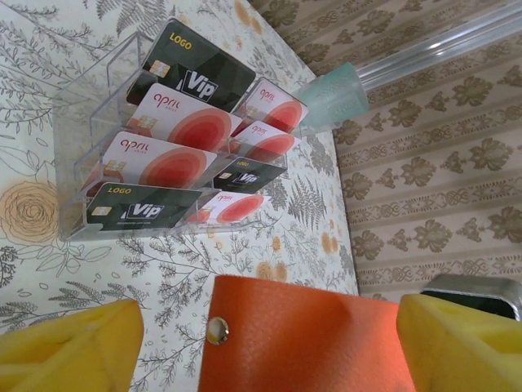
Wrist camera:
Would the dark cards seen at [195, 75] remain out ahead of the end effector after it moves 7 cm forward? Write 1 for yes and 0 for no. 1
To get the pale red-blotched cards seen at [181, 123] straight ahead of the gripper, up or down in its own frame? up
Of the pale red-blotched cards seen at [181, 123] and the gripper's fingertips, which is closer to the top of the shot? the pale red-blotched cards seen at [181, 123]
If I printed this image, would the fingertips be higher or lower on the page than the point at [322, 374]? higher
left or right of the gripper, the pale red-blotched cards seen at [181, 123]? left
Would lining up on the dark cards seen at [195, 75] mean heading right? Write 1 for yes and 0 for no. 0
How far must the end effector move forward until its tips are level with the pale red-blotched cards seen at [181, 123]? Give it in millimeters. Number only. 149
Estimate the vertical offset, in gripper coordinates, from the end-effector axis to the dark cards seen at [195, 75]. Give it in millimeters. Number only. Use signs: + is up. 52
